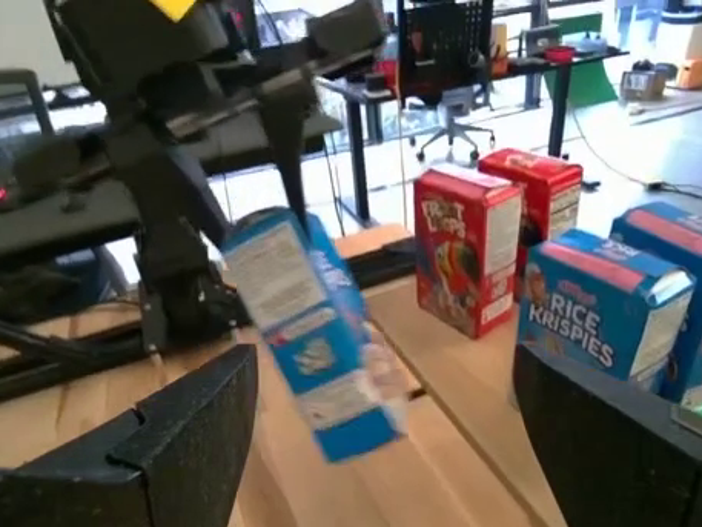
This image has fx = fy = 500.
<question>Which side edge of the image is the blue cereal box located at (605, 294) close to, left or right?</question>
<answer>right</answer>
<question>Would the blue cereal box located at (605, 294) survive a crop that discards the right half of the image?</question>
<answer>no</answer>
